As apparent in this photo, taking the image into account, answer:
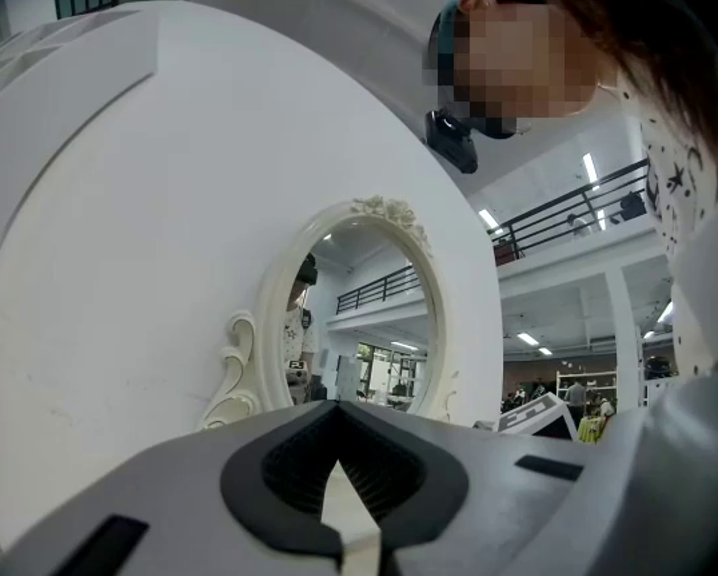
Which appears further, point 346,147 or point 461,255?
point 461,255

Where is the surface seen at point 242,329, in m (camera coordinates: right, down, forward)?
(-0.186, 0.065, 0.286)

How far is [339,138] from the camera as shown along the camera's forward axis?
0.590 metres

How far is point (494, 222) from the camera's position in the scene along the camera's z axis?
4.770m

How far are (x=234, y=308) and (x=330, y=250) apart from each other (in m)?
0.241

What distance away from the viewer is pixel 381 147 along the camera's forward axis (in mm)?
722

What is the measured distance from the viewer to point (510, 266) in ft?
8.942

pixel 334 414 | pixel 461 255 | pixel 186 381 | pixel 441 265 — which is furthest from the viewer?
pixel 461 255

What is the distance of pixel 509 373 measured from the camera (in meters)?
5.773

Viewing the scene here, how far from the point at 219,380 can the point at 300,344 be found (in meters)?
0.164

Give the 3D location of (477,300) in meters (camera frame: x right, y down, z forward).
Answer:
(0.516, 0.046, 0.826)

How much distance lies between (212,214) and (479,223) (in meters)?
1.386

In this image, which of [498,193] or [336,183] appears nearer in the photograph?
[336,183]

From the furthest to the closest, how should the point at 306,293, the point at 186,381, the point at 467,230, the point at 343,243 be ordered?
the point at 467,230 → the point at 343,243 → the point at 306,293 → the point at 186,381

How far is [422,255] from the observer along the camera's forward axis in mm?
605

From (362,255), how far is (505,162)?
485.2cm

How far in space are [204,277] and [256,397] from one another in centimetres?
23.3

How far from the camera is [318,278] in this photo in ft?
1.419

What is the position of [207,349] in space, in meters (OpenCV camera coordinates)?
(-0.261, 0.104, 0.283)

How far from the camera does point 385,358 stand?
0.502 metres

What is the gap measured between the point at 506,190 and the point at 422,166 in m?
4.604

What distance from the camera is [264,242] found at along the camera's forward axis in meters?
0.373

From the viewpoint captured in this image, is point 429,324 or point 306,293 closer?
point 306,293
